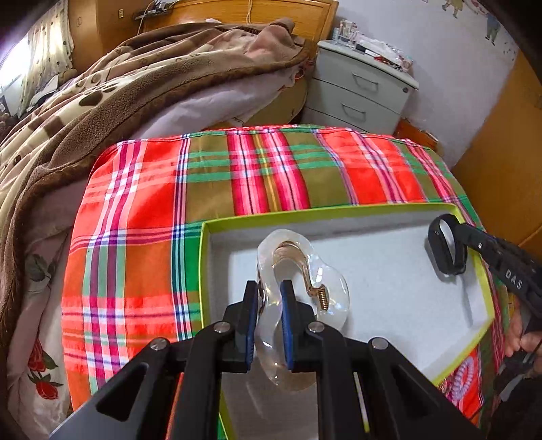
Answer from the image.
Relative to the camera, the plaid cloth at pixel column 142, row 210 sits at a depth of 155 millimetres.
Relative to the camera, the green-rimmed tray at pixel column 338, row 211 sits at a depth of 147 millimetres.
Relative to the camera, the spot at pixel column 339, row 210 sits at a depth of 147 millimetres.
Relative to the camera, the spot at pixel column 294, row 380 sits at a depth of 76 millimetres.
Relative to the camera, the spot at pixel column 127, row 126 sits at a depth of 256 millimetres.
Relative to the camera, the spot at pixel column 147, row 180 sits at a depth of 171 millimetres.
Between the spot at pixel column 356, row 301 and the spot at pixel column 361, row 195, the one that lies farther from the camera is the spot at pixel column 361, row 195.
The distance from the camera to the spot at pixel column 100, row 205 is 156 millimetres.
